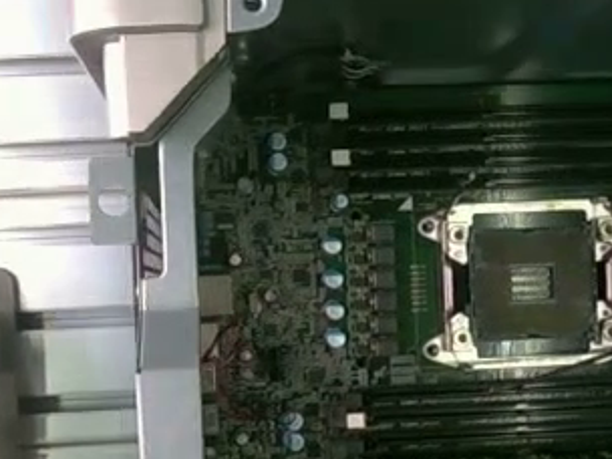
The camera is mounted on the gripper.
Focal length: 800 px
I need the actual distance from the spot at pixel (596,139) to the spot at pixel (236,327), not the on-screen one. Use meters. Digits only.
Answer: 0.184
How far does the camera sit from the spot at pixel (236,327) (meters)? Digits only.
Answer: 0.352
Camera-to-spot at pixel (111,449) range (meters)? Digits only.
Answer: 0.363
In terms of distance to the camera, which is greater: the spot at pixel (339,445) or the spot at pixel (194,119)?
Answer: spot at pixel (339,445)
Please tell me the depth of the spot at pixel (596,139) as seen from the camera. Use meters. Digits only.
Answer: 0.374
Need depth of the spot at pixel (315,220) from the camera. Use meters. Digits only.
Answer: 0.360
